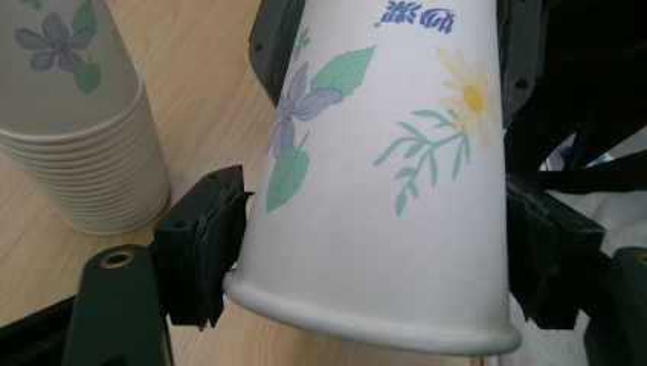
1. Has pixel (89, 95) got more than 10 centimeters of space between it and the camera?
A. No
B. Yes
B
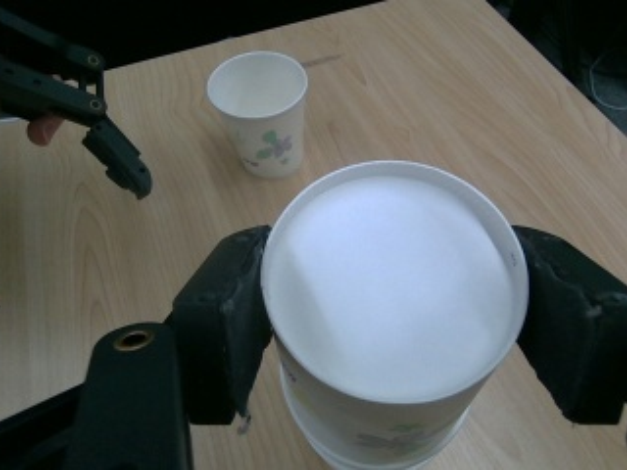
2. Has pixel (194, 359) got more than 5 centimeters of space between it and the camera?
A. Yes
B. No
A
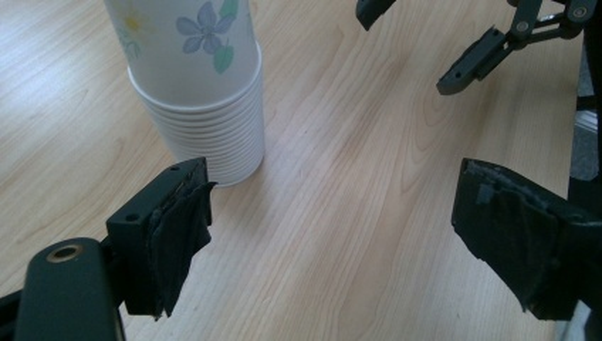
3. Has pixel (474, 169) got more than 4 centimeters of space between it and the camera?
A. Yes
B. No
A
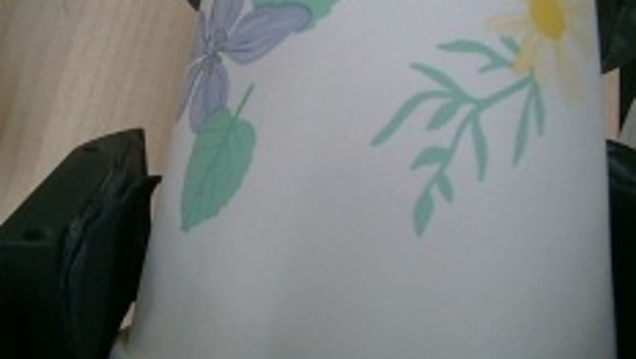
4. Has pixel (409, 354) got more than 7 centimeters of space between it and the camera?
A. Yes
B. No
B
